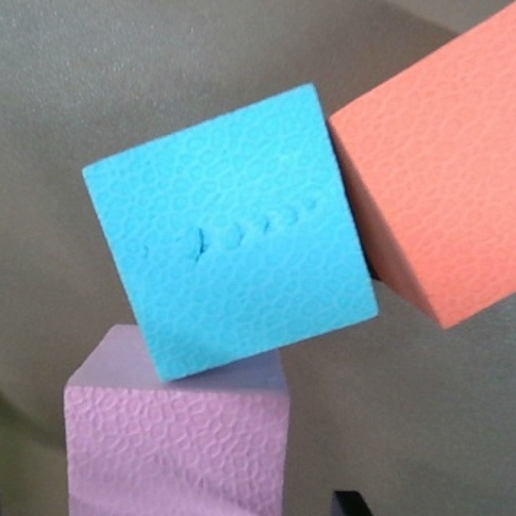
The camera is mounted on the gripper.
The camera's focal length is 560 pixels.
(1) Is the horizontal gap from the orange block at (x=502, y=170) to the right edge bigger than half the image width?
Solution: no
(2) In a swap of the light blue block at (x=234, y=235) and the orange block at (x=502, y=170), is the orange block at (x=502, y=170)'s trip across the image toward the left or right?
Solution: left
